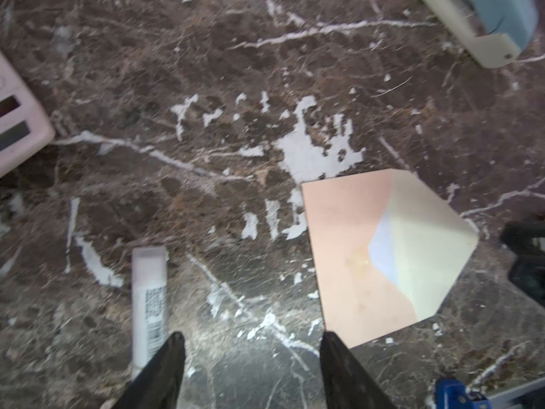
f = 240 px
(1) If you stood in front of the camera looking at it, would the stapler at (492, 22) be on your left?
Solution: yes
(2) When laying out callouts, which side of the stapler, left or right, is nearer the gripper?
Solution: left
